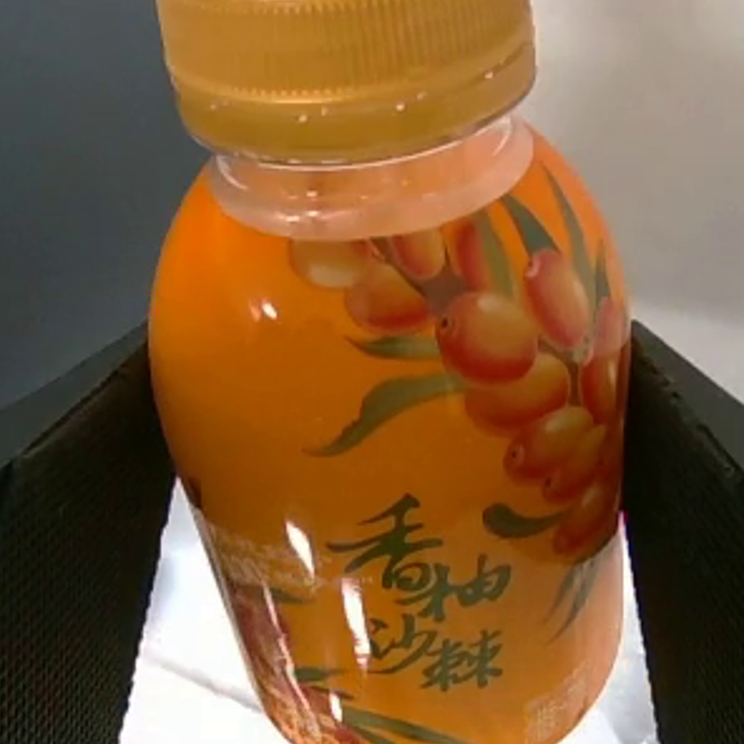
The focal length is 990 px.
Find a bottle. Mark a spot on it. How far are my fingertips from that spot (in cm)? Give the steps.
Where the fingertips would meet: at (401, 340), depth ~ 14.9 cm
Bottle: at (388, 335), depth ~ 10.3 cm
Forward = object depth - fingertip depth = 10.3 - 14.9 = -4.6 cm
Right of the fingertips ~ 0.1 cm
Down from the fingertips ~ -0.6 cm
Straight-line distance = sqrt(forward**2 + right**2 + down**2) = sqrt((-4.6)**2 + 0.1**2 + (-0.6)**2) = 4.6 cm
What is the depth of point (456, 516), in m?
0.111
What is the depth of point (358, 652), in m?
0.121
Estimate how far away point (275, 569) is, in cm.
11.7
